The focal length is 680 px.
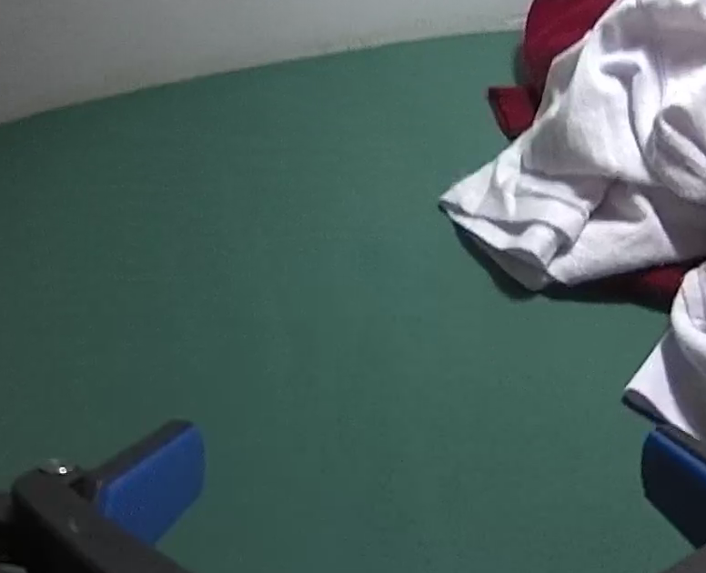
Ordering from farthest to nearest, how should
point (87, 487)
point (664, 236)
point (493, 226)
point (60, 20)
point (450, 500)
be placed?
point (60, 20), point (493, 226), point (664, 236), point (450, 500), point (87, 487)

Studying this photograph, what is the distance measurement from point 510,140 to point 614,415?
23.1 cm

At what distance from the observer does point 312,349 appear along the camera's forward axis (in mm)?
360

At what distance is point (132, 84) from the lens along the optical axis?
1.975 feet

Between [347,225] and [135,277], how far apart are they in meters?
0.139

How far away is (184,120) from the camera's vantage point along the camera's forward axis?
1.795 feet

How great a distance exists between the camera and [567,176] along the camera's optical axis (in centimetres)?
36.1

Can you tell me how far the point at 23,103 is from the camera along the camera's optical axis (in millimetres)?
600

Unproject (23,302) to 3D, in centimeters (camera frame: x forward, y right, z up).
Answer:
(41.8, -22.1, -1.1)

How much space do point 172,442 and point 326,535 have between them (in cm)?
17.4

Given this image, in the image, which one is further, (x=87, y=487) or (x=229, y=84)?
(x=229, y=84)

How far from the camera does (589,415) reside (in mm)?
307

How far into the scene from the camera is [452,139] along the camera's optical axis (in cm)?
47.3

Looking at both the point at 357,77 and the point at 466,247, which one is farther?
the point at 357,77

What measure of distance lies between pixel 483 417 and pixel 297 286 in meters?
0.137

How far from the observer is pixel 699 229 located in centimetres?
32.6

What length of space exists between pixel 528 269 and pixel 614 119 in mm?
95

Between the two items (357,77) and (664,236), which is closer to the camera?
(664,236)

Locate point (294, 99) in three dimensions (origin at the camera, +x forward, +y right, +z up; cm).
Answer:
(54.4, -5.0, 15.2)

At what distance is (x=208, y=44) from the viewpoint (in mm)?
582

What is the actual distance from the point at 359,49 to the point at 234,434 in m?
0.393

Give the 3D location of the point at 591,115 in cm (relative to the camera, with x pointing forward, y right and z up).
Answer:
(34.1, 12.6, 9.2)

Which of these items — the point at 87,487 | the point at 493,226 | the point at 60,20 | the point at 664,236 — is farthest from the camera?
the point at 60,20
